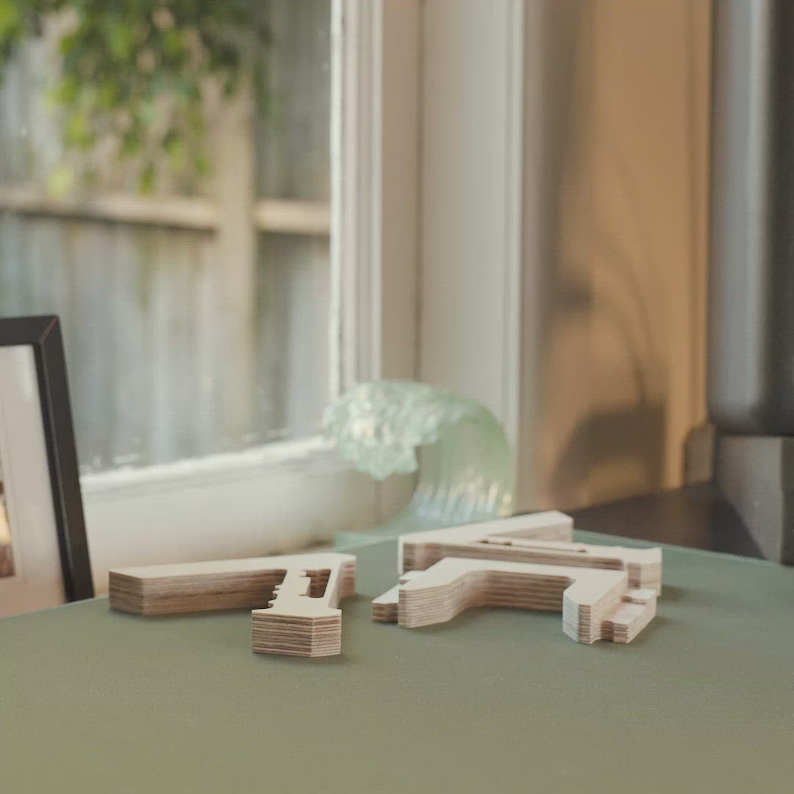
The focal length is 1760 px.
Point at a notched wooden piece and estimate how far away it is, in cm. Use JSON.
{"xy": [250, 587], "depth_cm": 92.7}
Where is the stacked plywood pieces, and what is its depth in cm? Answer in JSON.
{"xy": [523, 591], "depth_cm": 92.9}
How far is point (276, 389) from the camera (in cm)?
129.2
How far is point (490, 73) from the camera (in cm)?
134.9
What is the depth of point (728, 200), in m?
1.123
